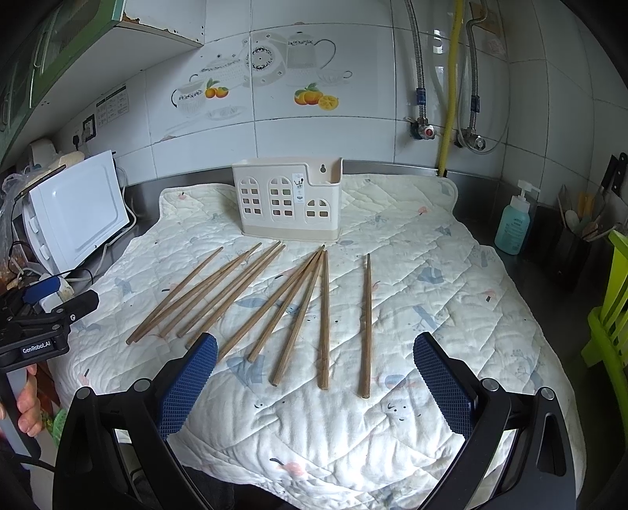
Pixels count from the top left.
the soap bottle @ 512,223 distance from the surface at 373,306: 14.6 in
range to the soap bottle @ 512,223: 14.4 in
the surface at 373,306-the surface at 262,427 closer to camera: the surface at 262,427
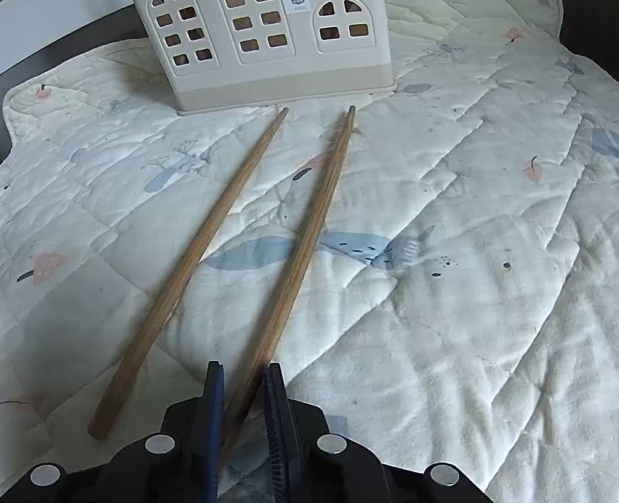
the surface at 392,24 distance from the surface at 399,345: 15.4 in
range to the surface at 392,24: 14.6 in
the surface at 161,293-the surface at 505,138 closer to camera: the surface at 161,293
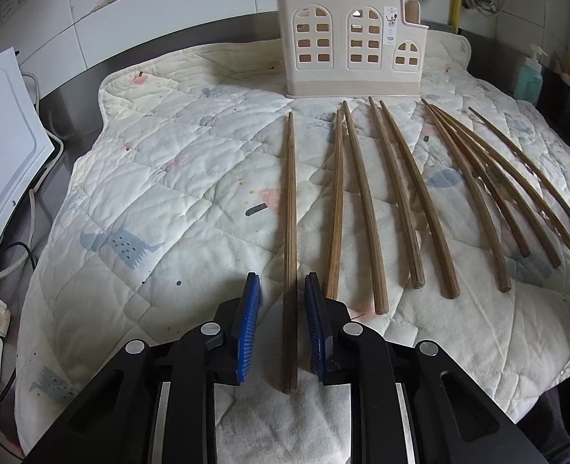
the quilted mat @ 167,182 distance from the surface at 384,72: 11.0 in
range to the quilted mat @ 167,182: 7.6 in
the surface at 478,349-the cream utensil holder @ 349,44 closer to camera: the surface at 478,349
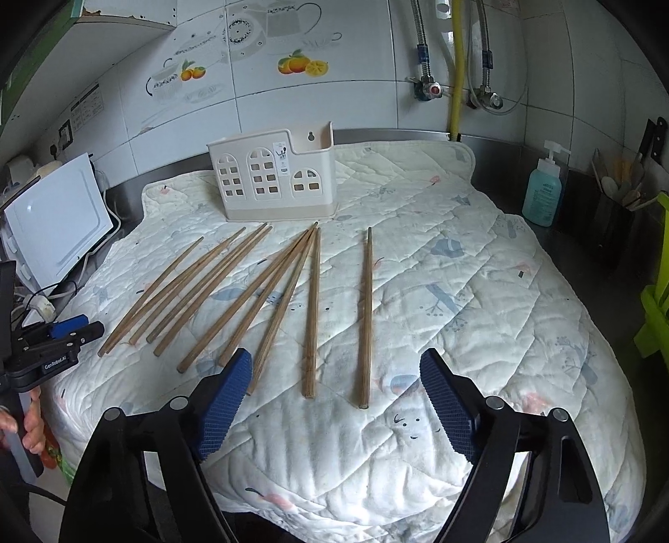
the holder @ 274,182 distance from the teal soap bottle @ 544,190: 17.9 in
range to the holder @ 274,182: 13.7 in
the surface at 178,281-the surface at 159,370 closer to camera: the surface at 159,370
